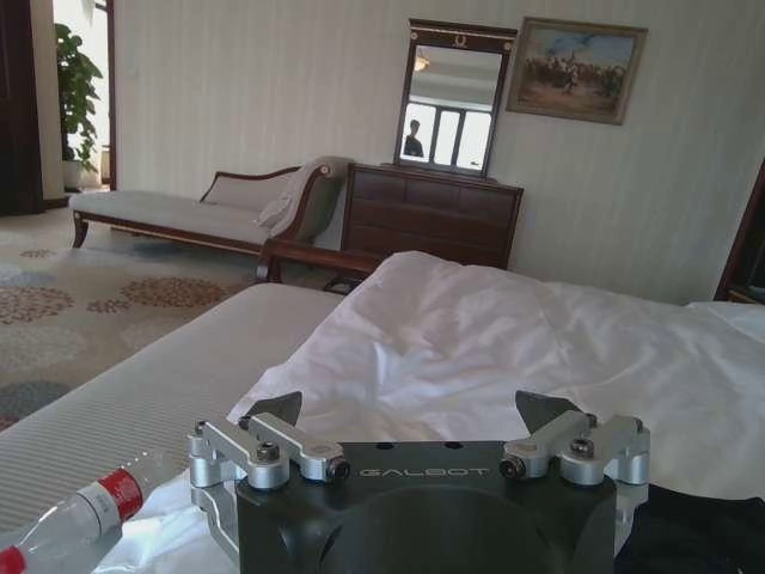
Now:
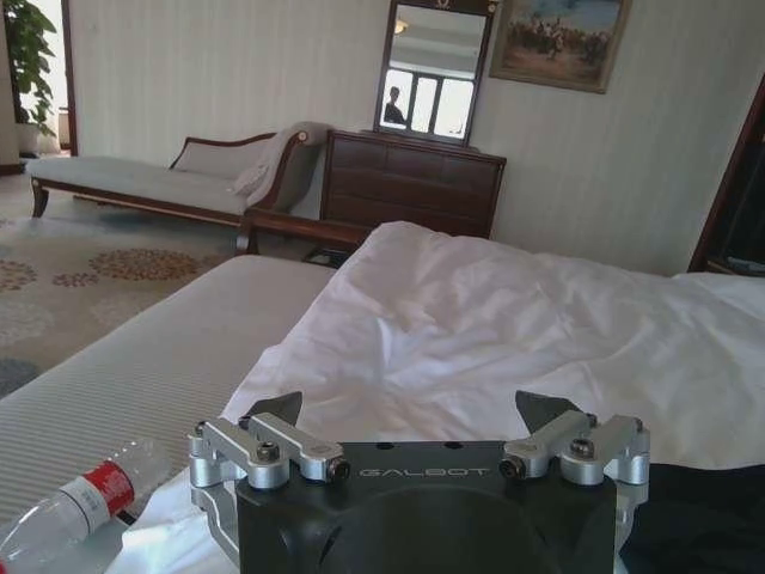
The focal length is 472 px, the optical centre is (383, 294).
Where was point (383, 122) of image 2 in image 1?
[403, 155]
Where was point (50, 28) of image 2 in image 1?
[97, 74]
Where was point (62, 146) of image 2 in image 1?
[103, 181]
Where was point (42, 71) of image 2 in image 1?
[88, 113]
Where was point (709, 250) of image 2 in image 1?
[734, 279]
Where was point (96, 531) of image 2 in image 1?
[107, 532]
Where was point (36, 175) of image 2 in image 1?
[78, 208]
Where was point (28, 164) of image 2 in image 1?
[71, 198]
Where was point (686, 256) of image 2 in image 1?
[711, 286]
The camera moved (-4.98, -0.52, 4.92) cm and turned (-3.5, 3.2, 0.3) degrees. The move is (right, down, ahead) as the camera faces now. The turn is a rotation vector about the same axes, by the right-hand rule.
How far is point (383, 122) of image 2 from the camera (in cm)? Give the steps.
In image 1: (403, 155)
Lens distortion: small
Without the rotation = (403, 155) rotated by (3.5, -3.2, -0.3) degrees = (376, 123)
Disparity in x = 376 − 383 = -7 px, too small to triangulate
Depth by eye ≈ 331.0 cm
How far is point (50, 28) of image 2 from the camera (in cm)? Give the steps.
In image 1: (97, 74)
Lens distortion: small
Without the rotation = (97, 74) rotated by (3.5, -3.2, -0.3) degrees = (48, 30)
Disparity in x = 48 − 50 = -2 px, too small to triangulate
Depth by eye ≈ 422.7 cm
